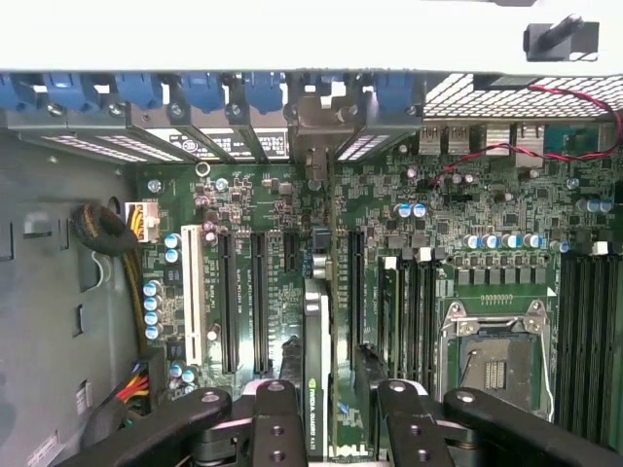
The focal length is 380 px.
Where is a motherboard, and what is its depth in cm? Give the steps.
Position in the image: (438, 268)
Opposite edges: (149, 325), (575, 269)
Apparent size = √((575 - 149)² + (325 - 269)²) = 430 px
Physical size ≈ 27.9 cm
Depth = focal length · physical size / apparent size = 380 · 27.9 / 430 = 24.7 cm
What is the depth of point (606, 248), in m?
0.236
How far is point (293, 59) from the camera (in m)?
0.091
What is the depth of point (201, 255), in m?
0.237
